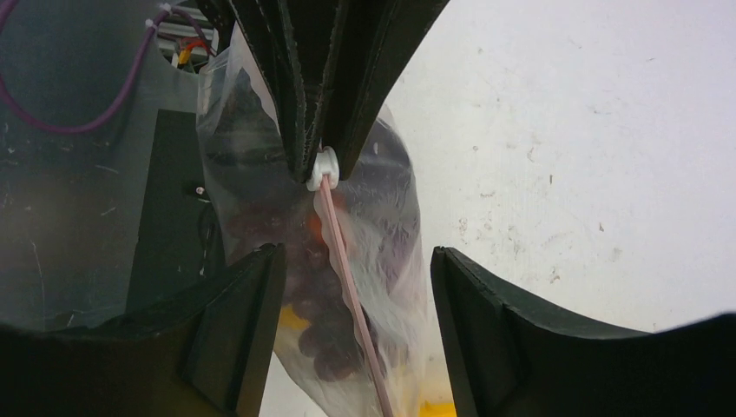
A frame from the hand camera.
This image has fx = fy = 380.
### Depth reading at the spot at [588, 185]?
19.6 inches

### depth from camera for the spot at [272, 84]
4.8 inches

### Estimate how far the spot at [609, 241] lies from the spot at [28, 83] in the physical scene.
28.0 inches

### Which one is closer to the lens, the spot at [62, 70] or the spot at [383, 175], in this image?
the spot at [383, 175]

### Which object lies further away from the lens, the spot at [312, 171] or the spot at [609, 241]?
the spot at [609, 241]

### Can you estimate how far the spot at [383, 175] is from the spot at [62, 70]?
17.0 inches

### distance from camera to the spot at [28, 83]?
15.8 inches

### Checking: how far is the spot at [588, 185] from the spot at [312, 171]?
19.0 inches

